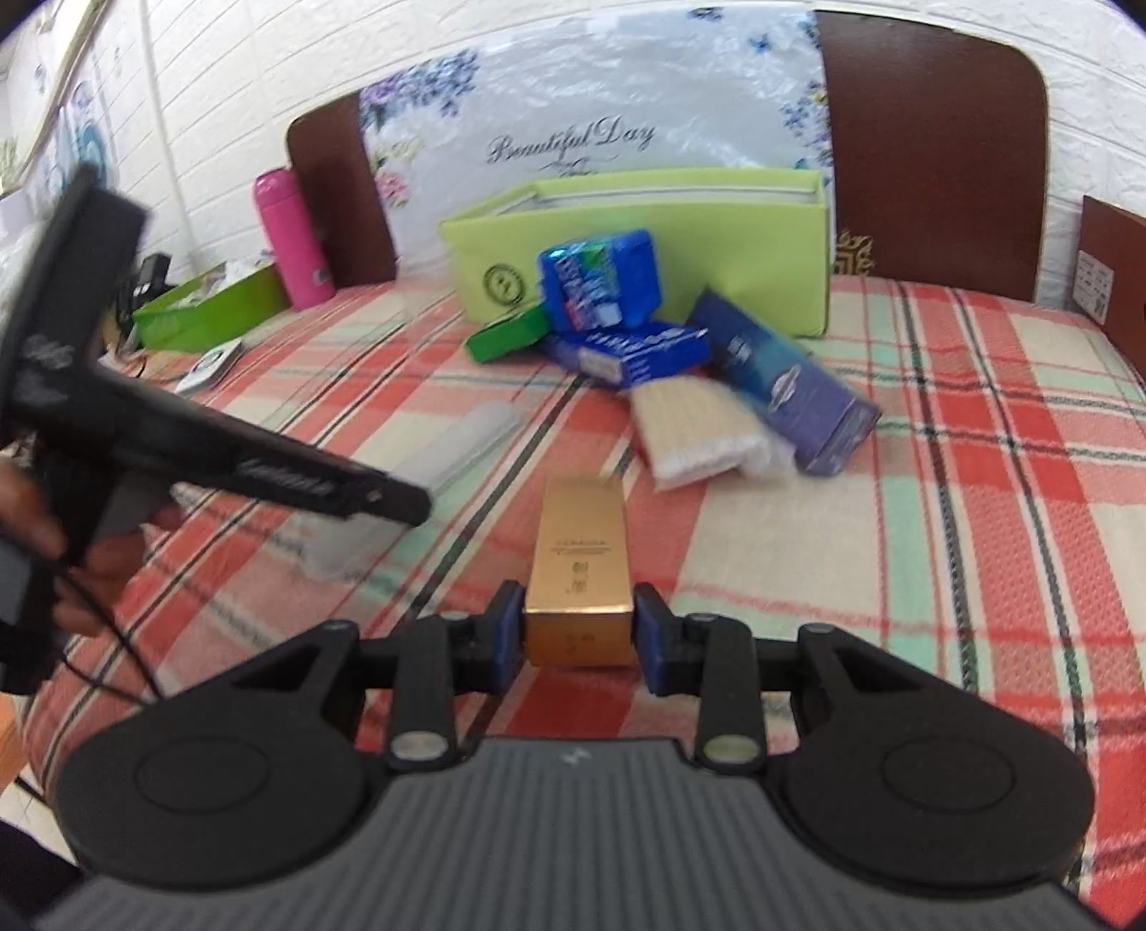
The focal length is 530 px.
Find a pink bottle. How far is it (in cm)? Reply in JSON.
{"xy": [300, 260], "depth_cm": 58.1}
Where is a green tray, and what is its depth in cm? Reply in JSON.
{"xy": [228, 315], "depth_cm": 55.4}
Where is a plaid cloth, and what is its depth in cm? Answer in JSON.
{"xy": [980, 538], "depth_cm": 17.4}
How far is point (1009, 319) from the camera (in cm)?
29.5
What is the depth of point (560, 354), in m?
0.319
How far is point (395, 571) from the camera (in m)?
0.215
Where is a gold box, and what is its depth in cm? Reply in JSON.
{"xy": [579, 599], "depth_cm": 12.5}
